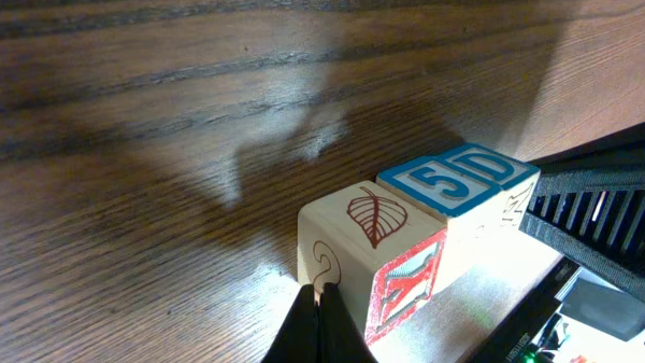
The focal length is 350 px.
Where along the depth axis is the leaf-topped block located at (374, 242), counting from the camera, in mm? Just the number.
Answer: 85
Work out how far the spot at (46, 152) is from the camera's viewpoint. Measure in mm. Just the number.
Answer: 56
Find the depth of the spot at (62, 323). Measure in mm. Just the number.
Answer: 70
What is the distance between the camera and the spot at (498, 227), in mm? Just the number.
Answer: 120
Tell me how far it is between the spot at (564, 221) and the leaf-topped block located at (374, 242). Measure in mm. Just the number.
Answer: 106
